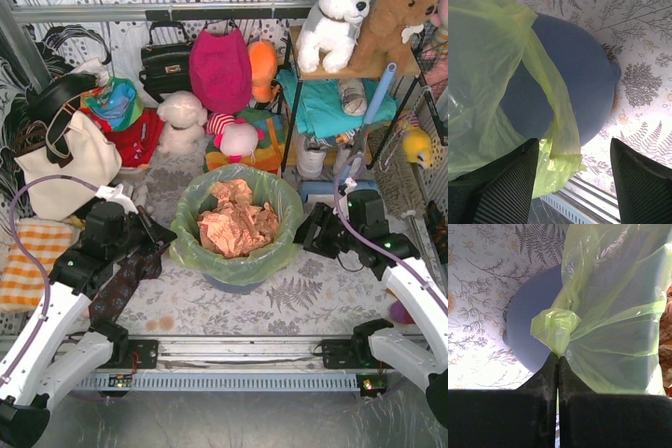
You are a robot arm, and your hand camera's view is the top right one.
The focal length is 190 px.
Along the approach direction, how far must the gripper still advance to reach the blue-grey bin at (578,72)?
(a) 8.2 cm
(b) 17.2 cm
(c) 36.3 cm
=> (a) 8.2 cm
